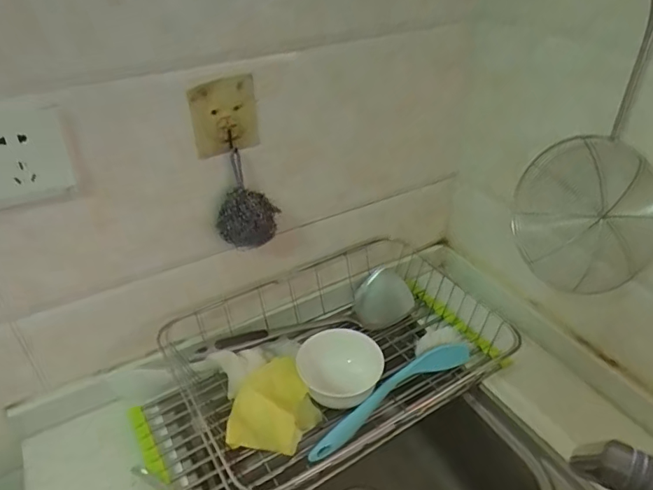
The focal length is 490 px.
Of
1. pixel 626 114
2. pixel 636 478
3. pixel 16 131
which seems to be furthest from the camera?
pixel 626 114

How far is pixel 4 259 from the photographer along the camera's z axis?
0.513m

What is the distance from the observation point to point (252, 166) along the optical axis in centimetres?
59.1

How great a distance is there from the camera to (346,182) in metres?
0.695

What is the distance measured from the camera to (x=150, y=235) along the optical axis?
56.7 centimetres

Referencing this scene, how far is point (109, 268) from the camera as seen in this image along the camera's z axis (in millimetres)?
565

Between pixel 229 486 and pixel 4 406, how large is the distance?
12.05 inches

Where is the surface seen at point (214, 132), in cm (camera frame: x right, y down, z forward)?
(-12.3, -12.3, 54.0)

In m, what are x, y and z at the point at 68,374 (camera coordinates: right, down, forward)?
(-0.327, 0.165, 0.626)

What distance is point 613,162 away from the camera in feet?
1.793

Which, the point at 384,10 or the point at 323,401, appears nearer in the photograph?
the point at 323,401

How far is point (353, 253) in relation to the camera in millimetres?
754

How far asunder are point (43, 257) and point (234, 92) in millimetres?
271

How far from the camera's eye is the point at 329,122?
62.3 centimetres

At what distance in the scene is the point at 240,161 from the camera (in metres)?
0.577

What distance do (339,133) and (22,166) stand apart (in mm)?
361

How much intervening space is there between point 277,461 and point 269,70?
0.441 meters

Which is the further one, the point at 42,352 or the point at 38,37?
the point at 42,352

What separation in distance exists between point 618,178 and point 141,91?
1.702ft

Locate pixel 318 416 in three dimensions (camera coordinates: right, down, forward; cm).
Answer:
(-1.0, 21.4, 61.3)

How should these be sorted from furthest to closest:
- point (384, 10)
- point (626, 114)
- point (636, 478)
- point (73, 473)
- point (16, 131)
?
point (384, 10) > point (73, 473) > point (626, 114) > point (16, 131) > point (636, 478)

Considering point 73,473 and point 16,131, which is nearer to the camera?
point 16,131

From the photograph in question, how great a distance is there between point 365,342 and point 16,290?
414 mm
